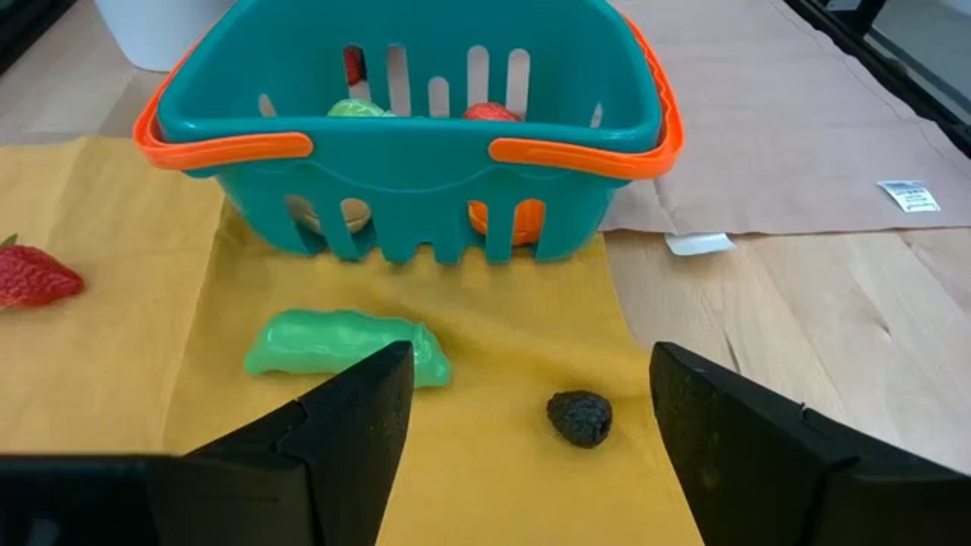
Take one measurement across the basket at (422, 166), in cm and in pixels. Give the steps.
Real span ≈ 21.2 cm
Edge pixels: (135, 131), (681, 131)
Span in the image = 681 − 135 = 546 px
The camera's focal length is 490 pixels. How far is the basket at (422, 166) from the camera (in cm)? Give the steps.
Depth = focal length × real span ÷ span in the image = 490 × 21.2 ÷ 546 = 19.0 cm
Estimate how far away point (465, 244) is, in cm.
25.2
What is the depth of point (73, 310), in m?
0.245
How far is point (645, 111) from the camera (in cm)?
20.7
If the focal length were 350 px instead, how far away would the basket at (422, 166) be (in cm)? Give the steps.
Depth = focal length × real span ÷ span in the image = 350 × 21.2 ÷ 546 = 13.6 cm
